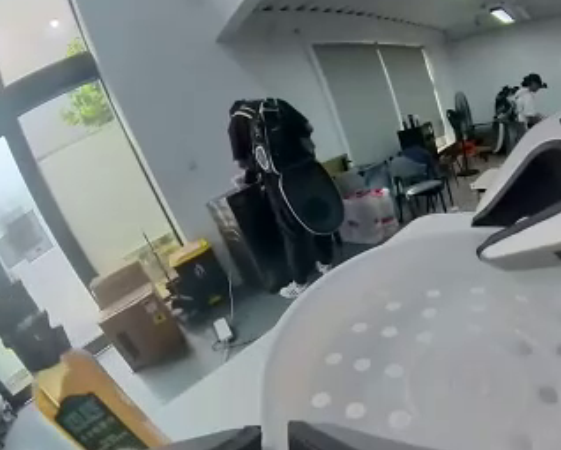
1. For this image, determine the depth of the spot at (117, 239). (Unit: meters) No need to be exact.
About 2.3 m.
2. Would you say the spot at (410, 187) sits under 1 m away from the camera? (Y/N)
N.
3. Is the spot at (247, 255) further away from the camera than the spot at (399, 62)? (Y/N)
N.
4. What's the z-distance of the spot at (339, 175) from the camera? (Unit: meters) No need to be exact.
About 3.2 m.
5. Which is closest to the camera between the spot at (78, 387) and the spot at (390, 205)?
The spot at (78, 387).
6. Taking depth into account, what's the distance between the spot at (399, 62) and the spot at (117, 239)? (Unit: meters) No need to be exact.
About 4.9 m.
